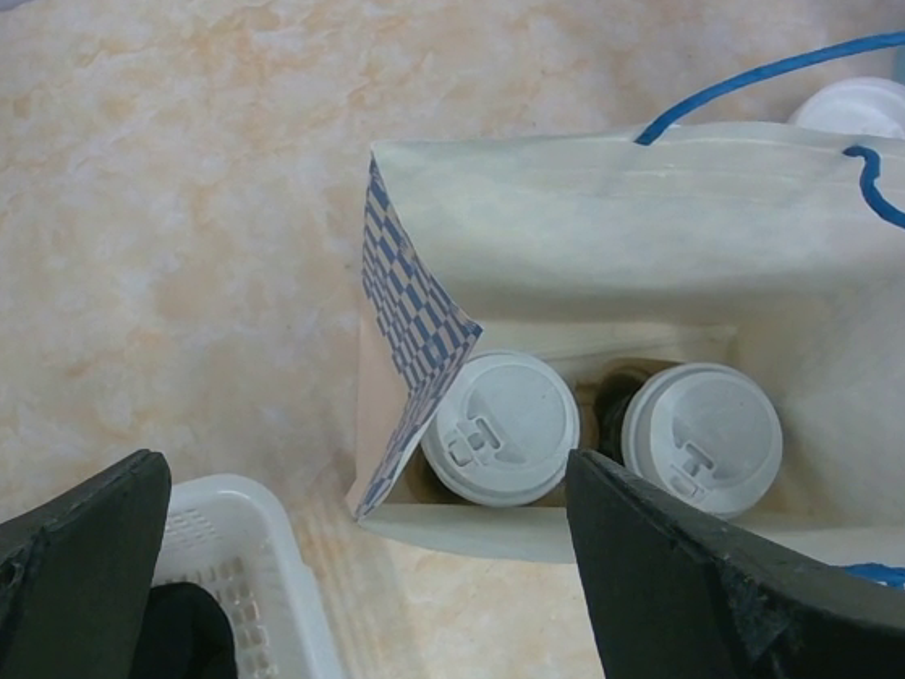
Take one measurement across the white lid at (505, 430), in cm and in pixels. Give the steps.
Real size ~ 8.6 cm
Endpoints: (471, 499), (540, 361)
Size in the image = sqrt((540 - 471)**2 + (499 - 361)**2) = 154 px
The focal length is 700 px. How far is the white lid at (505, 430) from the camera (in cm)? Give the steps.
Depth = focal length * real size / size in the image = 700 * 8.6 / 154 = 39.1 cm
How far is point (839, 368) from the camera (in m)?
0.352
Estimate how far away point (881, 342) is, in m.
0.318
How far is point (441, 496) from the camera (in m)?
0.434
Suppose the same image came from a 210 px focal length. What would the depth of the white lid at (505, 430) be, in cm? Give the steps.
Depth = focal length * real size / size in the image = 210 * 8.6 / 154 = 11.7 cm
